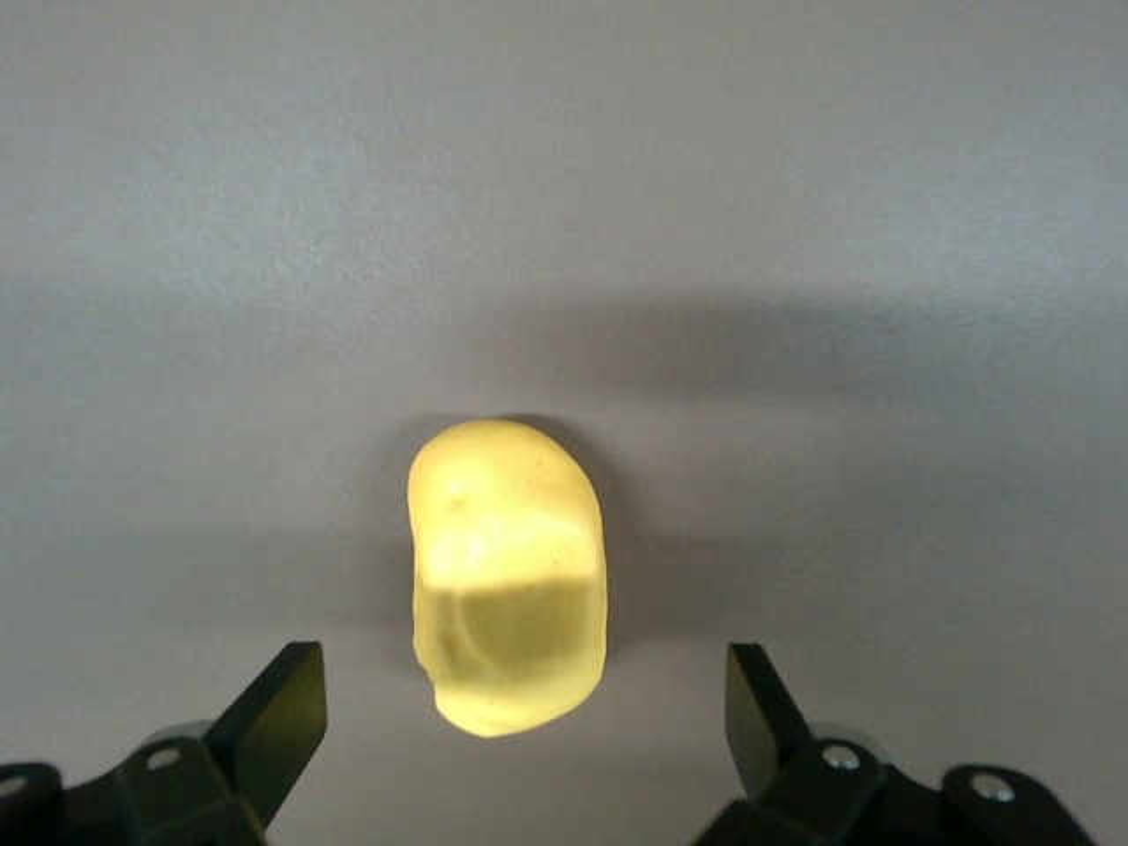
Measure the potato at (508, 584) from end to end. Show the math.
Actual size ≈ 8.3 cm
Opposite edges: (501, 420), (516, 732)
Size in the image = sqrt((516 - 501)^2 + (732 - 420)^2) = 312 px
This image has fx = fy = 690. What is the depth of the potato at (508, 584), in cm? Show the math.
Distance = focal length * actual size / size in the image = 690 * 8.3 / 312 = 18.4 cm
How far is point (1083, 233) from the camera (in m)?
0.200
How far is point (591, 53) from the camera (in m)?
0.191
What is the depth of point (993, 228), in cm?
20.0
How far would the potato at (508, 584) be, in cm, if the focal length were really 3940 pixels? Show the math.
Distance = focal length * actual size / size in the image = 3940 * 8.3 / 312 = 104.8 cm
